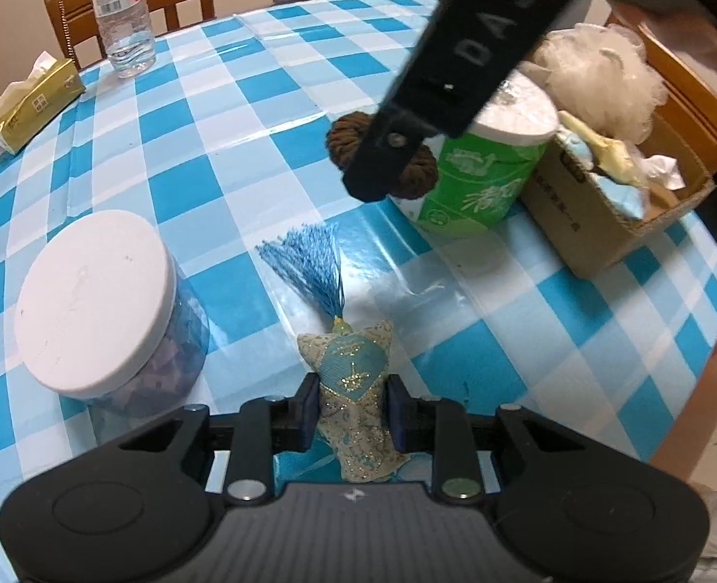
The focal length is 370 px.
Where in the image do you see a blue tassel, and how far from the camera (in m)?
(312, 273), 0.223 m

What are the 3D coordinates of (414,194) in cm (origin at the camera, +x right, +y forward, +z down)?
(2.4, 14.9, -4.1)

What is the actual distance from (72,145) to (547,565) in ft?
1.526

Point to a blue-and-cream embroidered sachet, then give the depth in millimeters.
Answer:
[353, 373], 139 millimeters

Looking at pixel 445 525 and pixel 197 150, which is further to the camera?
pixel 197 150

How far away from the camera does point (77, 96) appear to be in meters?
0.330

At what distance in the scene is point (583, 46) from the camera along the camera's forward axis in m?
0.254

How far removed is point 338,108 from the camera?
0.317 meters

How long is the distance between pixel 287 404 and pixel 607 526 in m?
0.099

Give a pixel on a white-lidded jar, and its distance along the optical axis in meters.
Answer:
(94, 300), 0.136 meters

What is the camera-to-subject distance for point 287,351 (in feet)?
0.679

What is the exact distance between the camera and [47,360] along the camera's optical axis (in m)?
0.120

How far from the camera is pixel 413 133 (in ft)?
0.349

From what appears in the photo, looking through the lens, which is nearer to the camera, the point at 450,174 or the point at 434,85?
the point at 434,85

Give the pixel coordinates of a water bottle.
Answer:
[123, 21]

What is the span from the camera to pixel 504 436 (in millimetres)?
82

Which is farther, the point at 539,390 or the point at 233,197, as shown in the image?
the point at 233,197

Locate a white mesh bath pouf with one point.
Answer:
(603, 80)

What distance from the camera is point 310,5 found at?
46.8cm

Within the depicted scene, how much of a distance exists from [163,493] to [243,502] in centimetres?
1.5

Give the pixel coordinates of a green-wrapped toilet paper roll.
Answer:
(481, 173)

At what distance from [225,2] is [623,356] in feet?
7.325

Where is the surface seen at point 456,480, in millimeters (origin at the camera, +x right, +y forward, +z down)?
(19, 61, 36)
